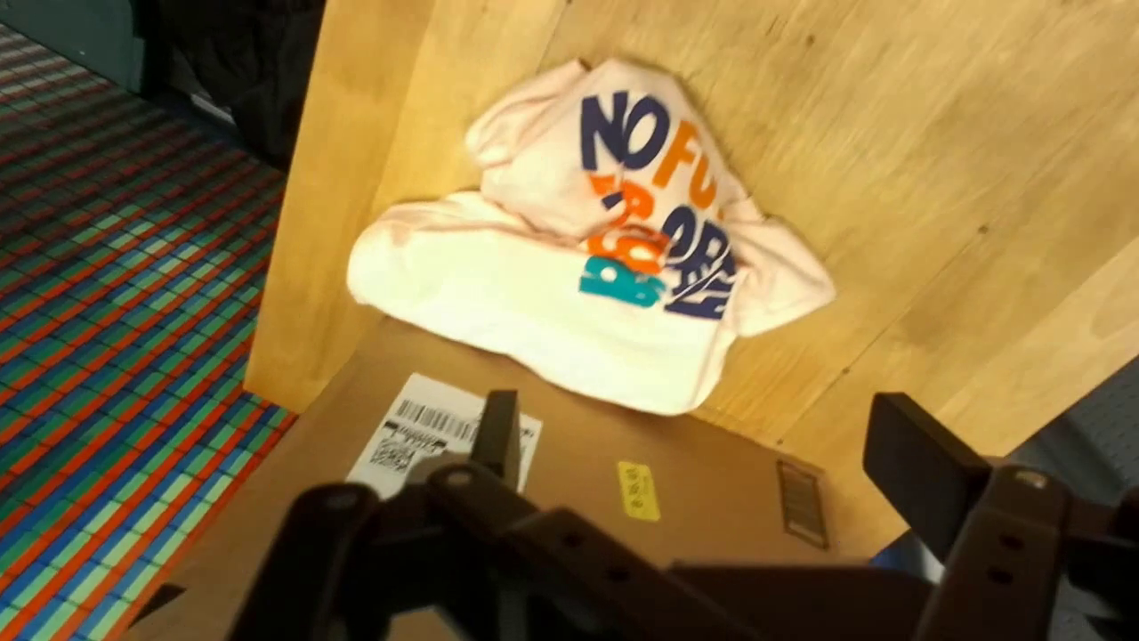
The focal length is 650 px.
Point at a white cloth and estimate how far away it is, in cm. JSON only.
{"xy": [602, 268], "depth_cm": 45.2}
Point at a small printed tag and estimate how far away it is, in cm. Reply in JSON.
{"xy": [638, 490], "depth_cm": 47.9}
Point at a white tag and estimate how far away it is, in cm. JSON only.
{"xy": [429, 425], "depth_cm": 44.2}
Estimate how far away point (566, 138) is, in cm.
39.8
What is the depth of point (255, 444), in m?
0.79
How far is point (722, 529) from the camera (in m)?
0.48
